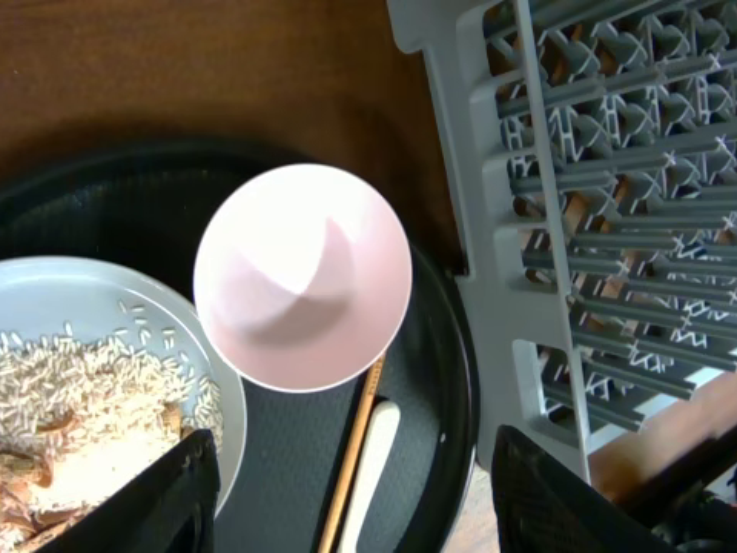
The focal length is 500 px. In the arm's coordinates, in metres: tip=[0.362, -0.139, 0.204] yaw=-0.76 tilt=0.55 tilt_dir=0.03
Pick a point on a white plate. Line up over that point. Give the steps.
White plate: pixel (17, 297)
Where the gripper would land: (219, 318)
Gap right in the image ≈ -0.093 m
Gap up in the image ≈ 0.011 m
Image right, in the arm's axes = (cos(yaw), sin(yaw)) = (cos(-0.76), sin(-0.76)) = (0.725, -0.689)
Image up, in the arm's axes = (-sin(yaw), cos(yaw)) = (0.689, 0.725)
Move = gap right × image right + gap up × image up = -0.093 × (0.725, -0.689) + 0.011 × (0.689, 0.725) = (-0.060, 0.072) m
Goal = tip + move = (0.362, -0.139) + (-0.060, 0.072) = (0.302, -0.067) m
Distance to move = √((-0.060)² + 0.072²) = 0.094 m
Already lined up (within 0.02 m)? 0.094 ≥ 0.02, so no
